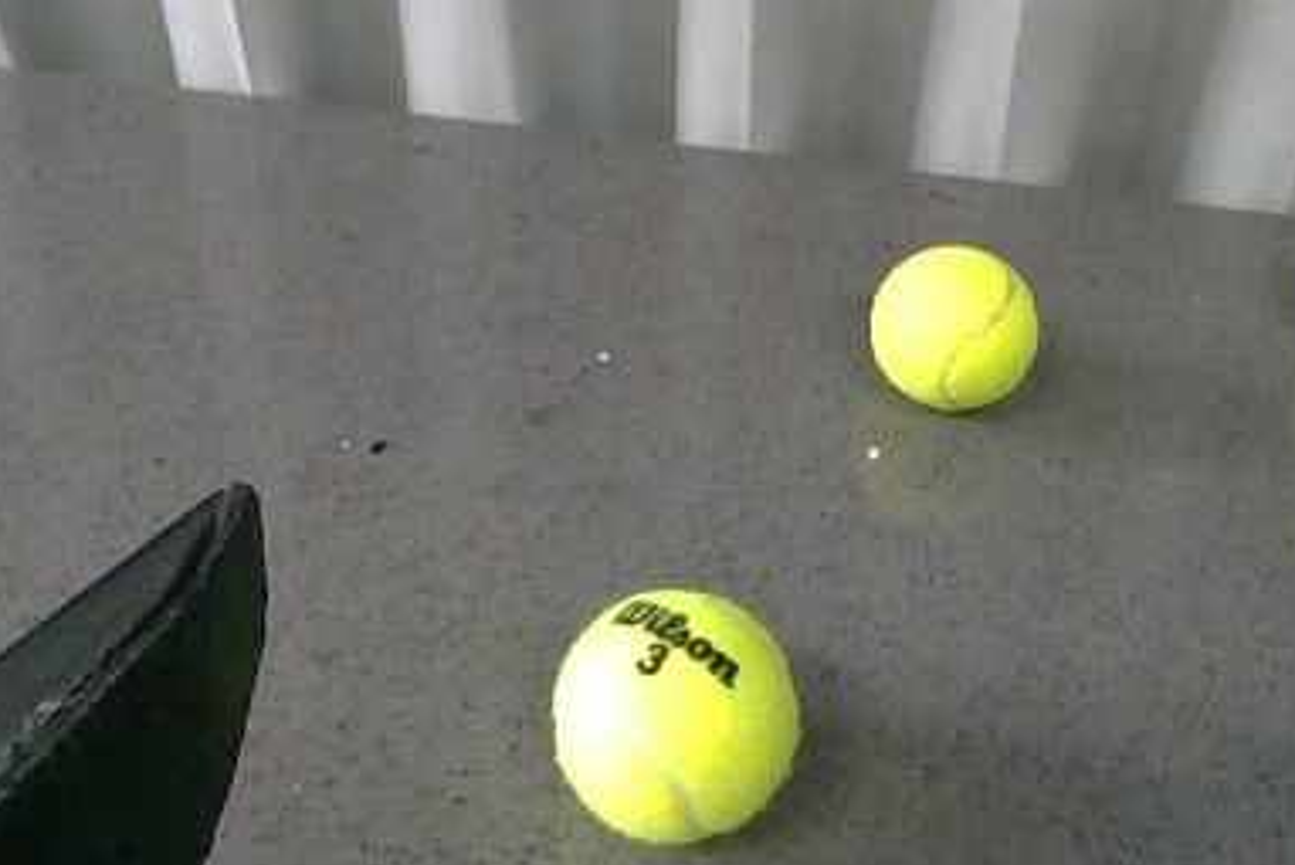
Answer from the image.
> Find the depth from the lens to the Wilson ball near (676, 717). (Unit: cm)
About 35 cm.
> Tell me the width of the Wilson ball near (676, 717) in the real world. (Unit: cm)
About 7 cm.
